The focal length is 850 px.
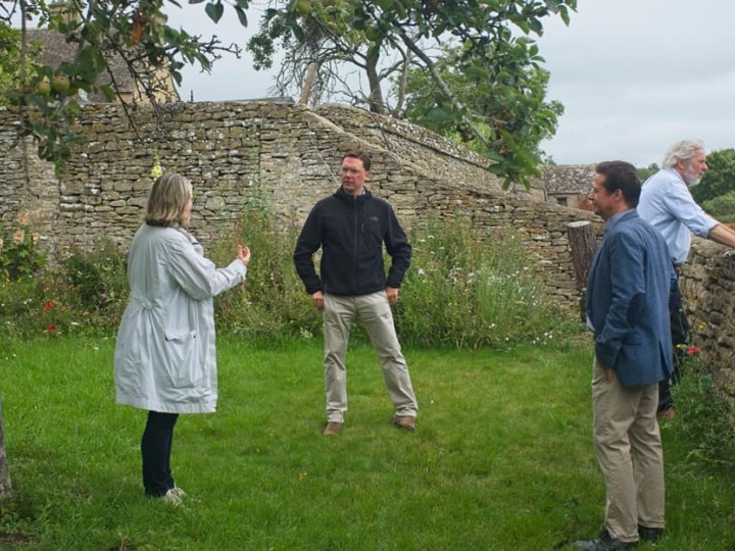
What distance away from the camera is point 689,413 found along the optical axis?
6317 mm

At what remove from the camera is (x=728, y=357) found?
242 inches

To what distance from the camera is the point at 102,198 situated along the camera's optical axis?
13928mm

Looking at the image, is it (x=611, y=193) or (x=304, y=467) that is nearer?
(x=611, y=193)

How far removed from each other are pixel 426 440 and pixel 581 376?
2.72 m

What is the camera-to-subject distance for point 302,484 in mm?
5390

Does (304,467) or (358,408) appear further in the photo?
(358,408)

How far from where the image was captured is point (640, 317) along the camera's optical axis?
418 cm

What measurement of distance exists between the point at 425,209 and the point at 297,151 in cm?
237

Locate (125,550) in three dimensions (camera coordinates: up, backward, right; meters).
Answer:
(-1.37, -4.23, -1.21)

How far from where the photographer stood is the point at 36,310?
11.2 meters

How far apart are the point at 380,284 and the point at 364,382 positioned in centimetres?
190

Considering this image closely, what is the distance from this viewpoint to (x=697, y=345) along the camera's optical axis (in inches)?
289

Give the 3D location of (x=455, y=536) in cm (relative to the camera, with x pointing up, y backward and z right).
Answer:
(-141, -463, 48)

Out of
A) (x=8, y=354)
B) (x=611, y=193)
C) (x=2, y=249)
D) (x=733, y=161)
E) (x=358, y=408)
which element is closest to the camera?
(x=611, y=193)

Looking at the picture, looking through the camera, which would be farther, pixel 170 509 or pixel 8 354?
pixel 8 354

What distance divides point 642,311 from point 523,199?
351 inches

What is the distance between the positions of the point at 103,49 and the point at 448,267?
24.0 ft

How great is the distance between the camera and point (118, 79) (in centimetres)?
1924

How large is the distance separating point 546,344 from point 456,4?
288 inches

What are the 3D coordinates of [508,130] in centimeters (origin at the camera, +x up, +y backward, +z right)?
(53, -312, 51)

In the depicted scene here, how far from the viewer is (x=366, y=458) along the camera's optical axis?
19.4 ft

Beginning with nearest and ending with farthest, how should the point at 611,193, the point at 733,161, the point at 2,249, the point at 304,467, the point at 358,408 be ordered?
the point at 611,193
the point at 304,467
the point at 358,408
the point at 2,249
the point at 733,161
